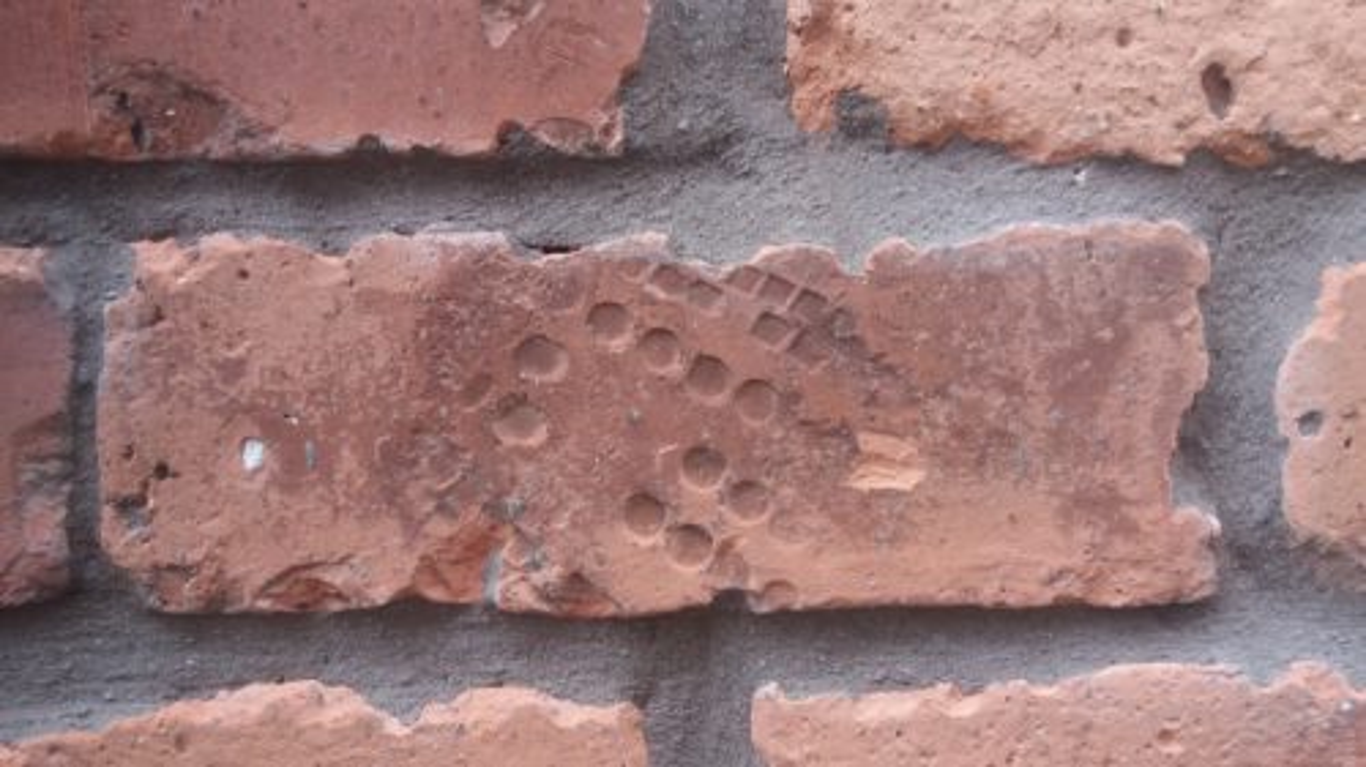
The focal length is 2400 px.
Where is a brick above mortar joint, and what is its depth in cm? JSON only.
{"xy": [657, 421], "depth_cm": 45.3}
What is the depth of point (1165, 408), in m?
0.457
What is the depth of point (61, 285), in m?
0.456
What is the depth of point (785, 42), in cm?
45.9
